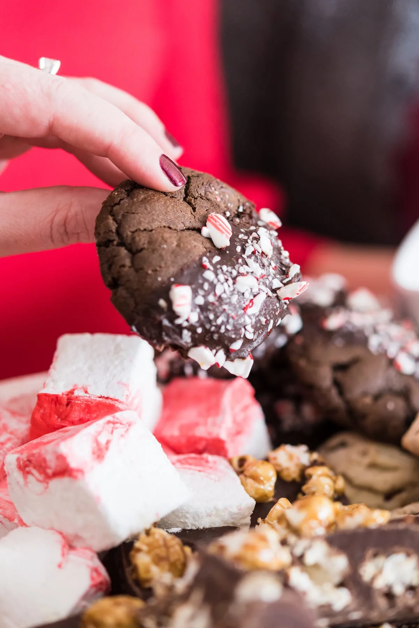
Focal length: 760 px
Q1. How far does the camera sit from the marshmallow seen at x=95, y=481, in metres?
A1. around 0.199 m

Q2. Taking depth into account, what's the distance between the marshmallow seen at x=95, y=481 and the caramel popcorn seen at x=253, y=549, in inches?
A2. around 1.8 in

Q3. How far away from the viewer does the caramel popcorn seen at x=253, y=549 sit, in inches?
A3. around 7.3 in

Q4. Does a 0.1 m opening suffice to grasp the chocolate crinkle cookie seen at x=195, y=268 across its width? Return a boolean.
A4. true

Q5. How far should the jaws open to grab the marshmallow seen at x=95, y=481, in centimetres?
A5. around 3.5 cm

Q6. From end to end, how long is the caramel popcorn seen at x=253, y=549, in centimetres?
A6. around 2.0 cm

